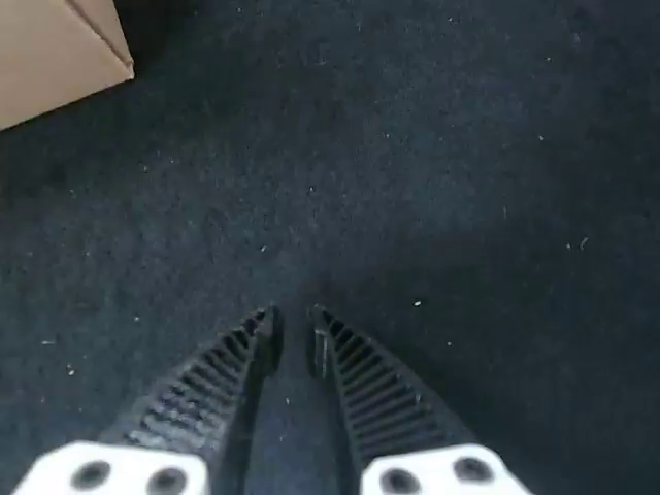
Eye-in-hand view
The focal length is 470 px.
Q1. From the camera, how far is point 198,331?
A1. 0.144 m.

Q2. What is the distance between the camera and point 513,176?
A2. 0.136 m.

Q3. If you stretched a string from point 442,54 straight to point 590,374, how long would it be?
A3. 0.101 m.

